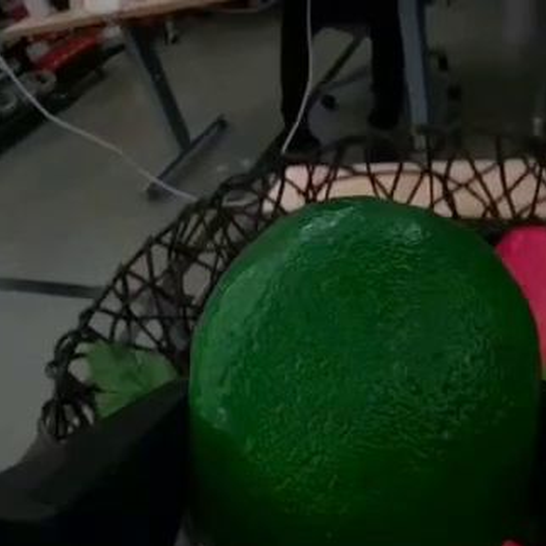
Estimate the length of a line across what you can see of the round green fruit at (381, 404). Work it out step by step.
Physical size: about 5.6 cm
Opposite edges: (189, 404), (540, 404)
Size in pixels = 540 - 189 = 351 px
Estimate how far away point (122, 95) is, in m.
3.47
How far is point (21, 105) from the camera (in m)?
3.43
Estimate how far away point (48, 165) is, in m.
2.96
